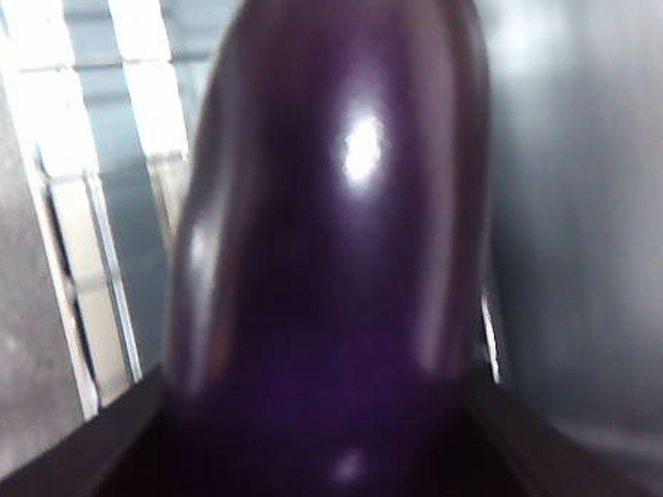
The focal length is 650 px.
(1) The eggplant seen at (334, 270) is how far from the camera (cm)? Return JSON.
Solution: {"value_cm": 7.4}
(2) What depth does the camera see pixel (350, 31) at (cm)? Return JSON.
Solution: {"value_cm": 7.5}
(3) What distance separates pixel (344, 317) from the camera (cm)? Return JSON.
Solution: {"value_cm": 7.5}
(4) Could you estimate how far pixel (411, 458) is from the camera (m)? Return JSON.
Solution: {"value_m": 0.082}
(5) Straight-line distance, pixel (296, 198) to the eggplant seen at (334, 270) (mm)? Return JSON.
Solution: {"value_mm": 9}
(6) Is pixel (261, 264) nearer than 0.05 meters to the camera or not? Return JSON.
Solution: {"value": false}
